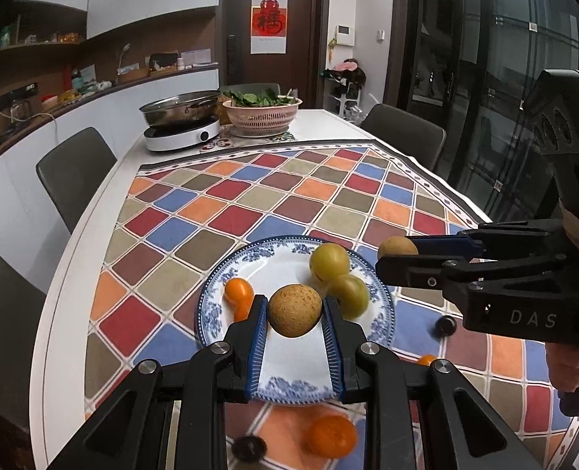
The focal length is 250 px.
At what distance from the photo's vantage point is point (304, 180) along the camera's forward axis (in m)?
0.495

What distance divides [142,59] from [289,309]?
7.267ft

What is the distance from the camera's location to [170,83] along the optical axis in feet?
4.482

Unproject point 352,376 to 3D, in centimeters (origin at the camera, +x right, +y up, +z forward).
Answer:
(2.0, -4.6, 6.8)

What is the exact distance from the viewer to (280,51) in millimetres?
1809

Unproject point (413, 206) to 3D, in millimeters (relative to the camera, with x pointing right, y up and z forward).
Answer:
(244, 58, 439)

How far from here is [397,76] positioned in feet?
4.846

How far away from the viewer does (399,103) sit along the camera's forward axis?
5.402 ft

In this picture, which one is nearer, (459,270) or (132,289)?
(459,270)

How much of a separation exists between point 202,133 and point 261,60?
1781mm

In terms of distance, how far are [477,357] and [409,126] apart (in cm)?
74.4

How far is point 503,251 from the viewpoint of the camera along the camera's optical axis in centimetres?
11.2

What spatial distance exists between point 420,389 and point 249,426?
177 mm

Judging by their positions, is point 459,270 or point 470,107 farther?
point 470,107

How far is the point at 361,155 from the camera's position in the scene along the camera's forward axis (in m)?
0.628

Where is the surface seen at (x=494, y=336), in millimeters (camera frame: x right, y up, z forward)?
(268, -131, 217)

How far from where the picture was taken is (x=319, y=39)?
1.704 metres

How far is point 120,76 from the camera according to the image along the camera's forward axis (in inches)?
49.44

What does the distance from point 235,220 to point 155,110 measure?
47.5cm

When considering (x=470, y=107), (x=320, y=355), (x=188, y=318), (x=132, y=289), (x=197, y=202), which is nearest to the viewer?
(x=320, y=355)

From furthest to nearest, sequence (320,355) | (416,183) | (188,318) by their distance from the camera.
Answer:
(416,183), (188,318), (320,355)

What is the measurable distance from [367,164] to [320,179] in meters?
0.164
